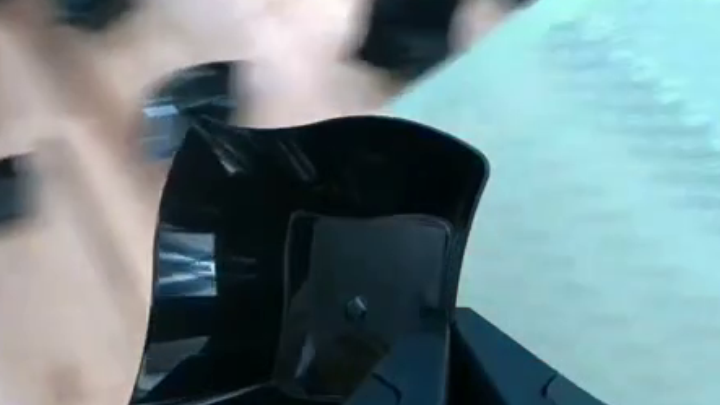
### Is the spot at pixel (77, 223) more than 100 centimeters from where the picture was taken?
No

